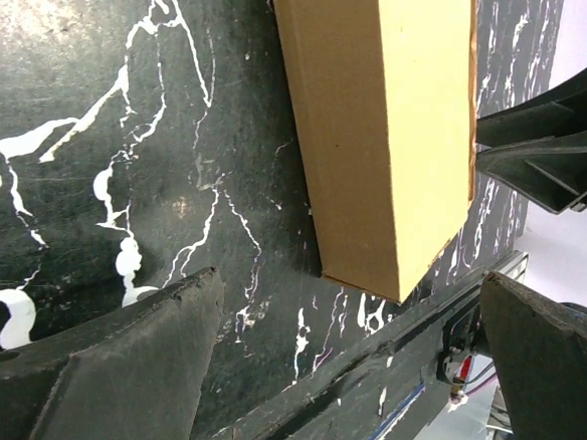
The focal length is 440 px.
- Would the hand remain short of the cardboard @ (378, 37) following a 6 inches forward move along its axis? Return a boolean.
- false
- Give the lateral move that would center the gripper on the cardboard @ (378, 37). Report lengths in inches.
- 0.4 inches to the right
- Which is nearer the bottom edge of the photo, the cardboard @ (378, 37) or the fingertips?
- the fingertips
